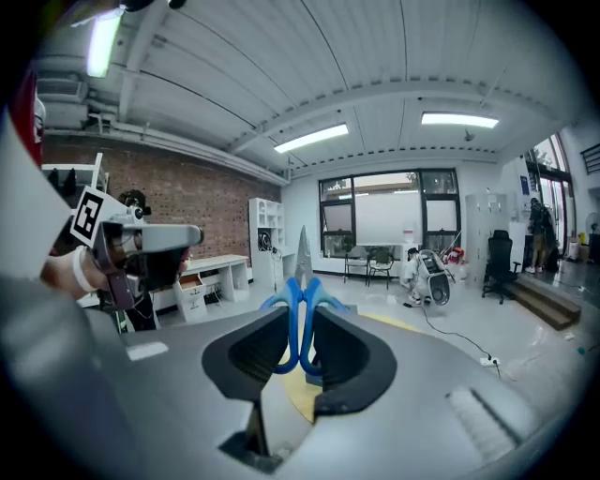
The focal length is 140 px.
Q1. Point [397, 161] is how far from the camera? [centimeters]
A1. 260.7 cm

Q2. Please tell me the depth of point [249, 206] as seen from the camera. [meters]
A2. 2.934 m

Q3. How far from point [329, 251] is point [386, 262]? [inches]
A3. 58.2 in

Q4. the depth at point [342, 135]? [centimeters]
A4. 213.4 cm

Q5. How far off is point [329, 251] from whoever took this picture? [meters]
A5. 3.691 m

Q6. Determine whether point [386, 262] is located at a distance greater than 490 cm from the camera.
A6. no

